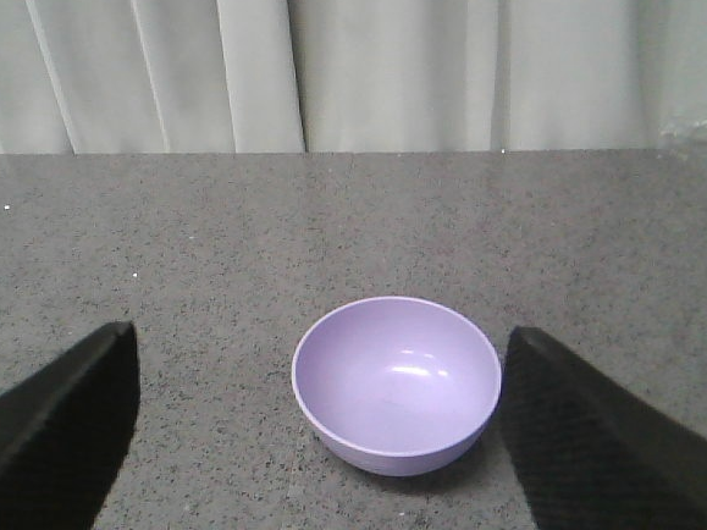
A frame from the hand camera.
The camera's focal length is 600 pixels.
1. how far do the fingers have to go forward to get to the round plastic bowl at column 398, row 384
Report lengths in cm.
around 25.9cm
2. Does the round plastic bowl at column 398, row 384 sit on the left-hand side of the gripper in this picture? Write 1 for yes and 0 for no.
0
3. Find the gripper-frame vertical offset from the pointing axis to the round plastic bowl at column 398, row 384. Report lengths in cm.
down: 19.6cm
